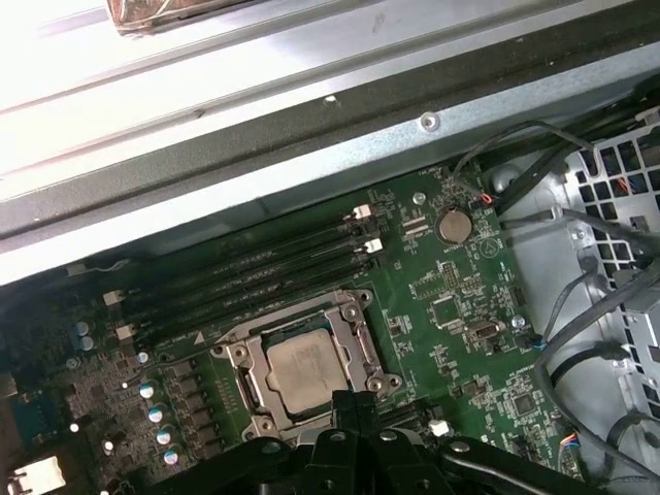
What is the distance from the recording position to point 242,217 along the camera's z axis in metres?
0.20

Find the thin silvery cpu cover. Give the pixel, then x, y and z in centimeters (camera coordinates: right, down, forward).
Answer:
(252, 382), at (-4.4, 7.6, 24.0)

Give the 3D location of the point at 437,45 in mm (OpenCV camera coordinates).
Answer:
(75, -141, 277)

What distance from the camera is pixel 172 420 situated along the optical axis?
242 mm

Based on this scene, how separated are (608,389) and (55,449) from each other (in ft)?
1.13

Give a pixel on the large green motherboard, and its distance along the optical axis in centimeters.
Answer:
(453, 308), 25.6 centimeters

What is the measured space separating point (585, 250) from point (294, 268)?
19.8cm

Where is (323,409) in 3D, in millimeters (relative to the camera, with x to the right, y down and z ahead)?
(-3, 94, 244)

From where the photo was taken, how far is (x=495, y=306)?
258 mm

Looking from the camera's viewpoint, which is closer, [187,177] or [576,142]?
[187,177]

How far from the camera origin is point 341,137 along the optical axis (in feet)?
0.33

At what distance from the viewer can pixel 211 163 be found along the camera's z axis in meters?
0.10

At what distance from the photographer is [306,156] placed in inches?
3.91

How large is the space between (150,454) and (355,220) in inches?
7.29

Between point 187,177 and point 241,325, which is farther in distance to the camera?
point 241,325

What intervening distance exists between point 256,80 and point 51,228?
20.6 cm

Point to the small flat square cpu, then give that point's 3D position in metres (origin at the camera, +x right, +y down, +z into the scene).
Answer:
(305, 373), at (-0.013, 0.071, 0.240)

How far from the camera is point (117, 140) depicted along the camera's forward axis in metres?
0.26

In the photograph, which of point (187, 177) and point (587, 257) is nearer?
point (187, 177)

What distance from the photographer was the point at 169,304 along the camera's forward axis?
241 millimetres
